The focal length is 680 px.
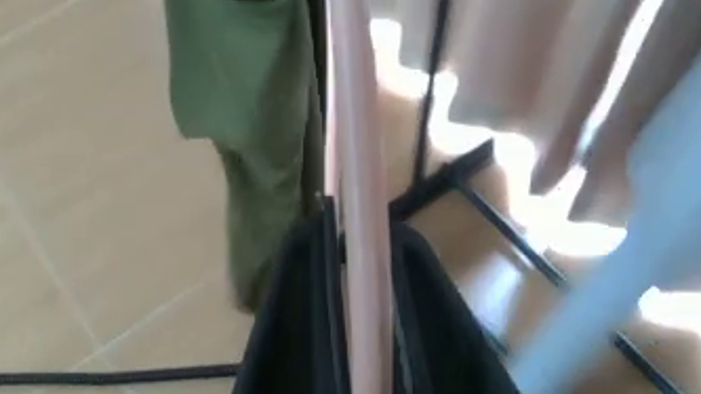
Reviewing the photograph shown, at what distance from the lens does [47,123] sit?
1.368 metres

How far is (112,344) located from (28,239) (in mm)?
285

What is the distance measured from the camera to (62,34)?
1.479 m

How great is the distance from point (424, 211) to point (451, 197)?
0.178 ft

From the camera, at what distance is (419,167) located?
47.54 inches

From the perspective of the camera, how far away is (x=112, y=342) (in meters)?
1.128

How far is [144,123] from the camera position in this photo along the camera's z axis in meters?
1.350

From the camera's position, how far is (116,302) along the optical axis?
3.821ft

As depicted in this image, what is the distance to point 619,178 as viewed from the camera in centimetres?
105.0

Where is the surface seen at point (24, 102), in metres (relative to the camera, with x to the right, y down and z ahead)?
(-0.674, -0.196, 1.398)

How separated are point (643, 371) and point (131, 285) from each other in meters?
0.843

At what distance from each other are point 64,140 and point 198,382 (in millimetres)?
587

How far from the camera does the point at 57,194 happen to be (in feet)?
4.212

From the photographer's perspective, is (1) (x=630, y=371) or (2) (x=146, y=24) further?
(2) (x=146, y=24)

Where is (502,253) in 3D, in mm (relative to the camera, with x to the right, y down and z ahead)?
(253, 98, 1176)

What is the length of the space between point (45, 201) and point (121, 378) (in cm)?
40.0

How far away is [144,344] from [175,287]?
0.112 m

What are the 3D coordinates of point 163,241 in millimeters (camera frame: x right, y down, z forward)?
(-338, 80, 1218)

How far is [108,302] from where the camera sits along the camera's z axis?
1.166 metres
